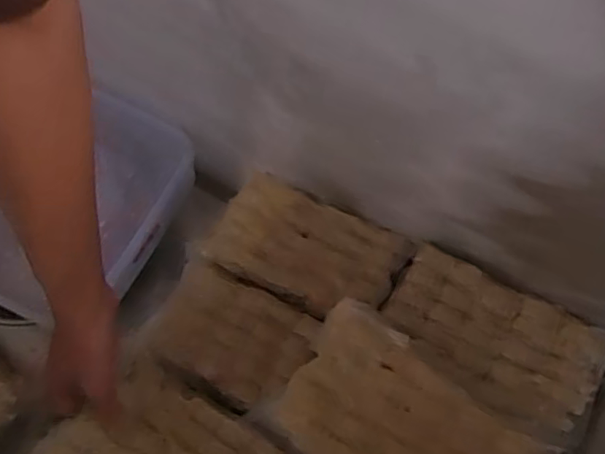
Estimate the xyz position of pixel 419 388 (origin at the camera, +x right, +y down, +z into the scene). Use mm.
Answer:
(102, 141, 496)

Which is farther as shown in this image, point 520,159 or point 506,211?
point 506,211

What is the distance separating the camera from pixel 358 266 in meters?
0.632

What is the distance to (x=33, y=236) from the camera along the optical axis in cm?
38.5

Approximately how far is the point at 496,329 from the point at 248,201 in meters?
0.310

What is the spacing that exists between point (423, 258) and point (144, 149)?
1.160 feet

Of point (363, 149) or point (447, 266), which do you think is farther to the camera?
point (447, 266)

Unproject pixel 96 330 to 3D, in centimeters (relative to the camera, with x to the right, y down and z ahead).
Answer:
(-17.1, 8.6, 47.2)

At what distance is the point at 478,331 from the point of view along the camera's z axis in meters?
0.577

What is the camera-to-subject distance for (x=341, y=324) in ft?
1.736

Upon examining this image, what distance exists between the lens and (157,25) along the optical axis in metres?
0.528

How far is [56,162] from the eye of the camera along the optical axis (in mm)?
374

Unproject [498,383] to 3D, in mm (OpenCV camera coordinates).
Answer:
(191, 153, 554)

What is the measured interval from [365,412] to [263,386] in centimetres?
13.2

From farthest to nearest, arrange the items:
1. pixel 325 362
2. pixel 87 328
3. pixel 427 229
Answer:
pixel 427 229 → pixel 325 362 → pixel 87 328

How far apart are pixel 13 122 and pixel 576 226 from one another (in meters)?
0.408

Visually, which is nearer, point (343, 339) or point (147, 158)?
point (343, 339)

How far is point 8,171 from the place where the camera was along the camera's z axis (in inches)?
13.86

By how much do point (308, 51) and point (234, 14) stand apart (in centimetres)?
7.3

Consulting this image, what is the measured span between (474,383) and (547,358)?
76mm

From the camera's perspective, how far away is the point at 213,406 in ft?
1.839

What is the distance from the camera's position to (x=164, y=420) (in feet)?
1.797

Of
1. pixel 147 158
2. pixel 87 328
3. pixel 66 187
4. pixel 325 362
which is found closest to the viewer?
pixel 66 187
